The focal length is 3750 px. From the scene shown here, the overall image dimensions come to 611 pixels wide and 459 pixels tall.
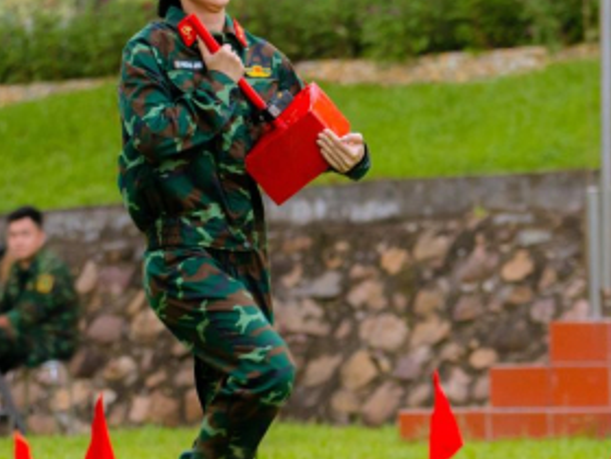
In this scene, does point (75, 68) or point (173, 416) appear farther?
point (75, 68)

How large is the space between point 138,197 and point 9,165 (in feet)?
81.0

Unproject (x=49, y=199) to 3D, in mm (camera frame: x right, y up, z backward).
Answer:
(-2313, 266, -33835)

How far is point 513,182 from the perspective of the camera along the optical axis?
30.0 metres

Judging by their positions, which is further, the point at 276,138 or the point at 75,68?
the point at 75,68

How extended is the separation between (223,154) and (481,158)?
1987 centimetres

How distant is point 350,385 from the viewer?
97.5 feet

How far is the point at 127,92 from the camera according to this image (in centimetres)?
1181

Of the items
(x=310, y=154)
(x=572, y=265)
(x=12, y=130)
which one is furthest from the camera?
(x=12, y=130)

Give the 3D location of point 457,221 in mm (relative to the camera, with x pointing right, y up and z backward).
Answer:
(1214, 61, -30125)

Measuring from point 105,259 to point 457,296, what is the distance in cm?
371

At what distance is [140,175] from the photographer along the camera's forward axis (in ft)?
39.2

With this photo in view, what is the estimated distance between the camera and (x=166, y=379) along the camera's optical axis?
30675 mm

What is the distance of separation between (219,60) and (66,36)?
30.0m

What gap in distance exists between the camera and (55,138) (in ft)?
123

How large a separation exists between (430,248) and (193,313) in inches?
725

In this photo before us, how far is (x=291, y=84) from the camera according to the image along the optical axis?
40.6 ft

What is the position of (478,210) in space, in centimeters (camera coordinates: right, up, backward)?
(138, 15, -3003)

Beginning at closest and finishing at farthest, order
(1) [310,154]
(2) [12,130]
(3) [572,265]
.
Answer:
(1) [310,154]
(3) [572,265]
(2) [12,130]

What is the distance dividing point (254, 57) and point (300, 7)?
26.7m

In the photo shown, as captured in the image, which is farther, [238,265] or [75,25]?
[75,25]

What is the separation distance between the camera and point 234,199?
12009 millimetres

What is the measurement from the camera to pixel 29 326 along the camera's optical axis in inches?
1044
